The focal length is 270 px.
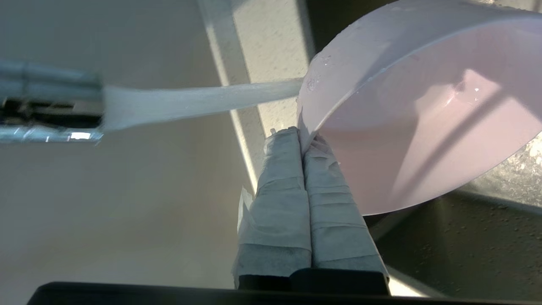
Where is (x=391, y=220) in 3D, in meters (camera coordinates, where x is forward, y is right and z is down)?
(0.449, 0.199, 0.112)

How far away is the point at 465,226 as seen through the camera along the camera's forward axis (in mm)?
389

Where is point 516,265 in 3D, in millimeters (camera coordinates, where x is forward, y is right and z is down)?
(315, 286, 131)

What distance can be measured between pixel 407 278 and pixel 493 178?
0.21m

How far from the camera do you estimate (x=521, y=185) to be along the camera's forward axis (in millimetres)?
380

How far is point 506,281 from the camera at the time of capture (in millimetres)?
302

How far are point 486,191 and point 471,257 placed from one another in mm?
133

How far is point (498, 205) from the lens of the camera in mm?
402

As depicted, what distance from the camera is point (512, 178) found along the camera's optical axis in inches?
15.20

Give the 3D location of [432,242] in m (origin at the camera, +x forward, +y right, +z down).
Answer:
(0.384, 0.229, 0.127)

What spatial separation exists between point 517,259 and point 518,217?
0.266 ft

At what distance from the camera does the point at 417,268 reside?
35.1 centimetres

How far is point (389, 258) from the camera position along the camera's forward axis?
1.249 ft

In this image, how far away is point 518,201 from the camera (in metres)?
0.39

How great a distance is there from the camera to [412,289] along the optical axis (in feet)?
1.07
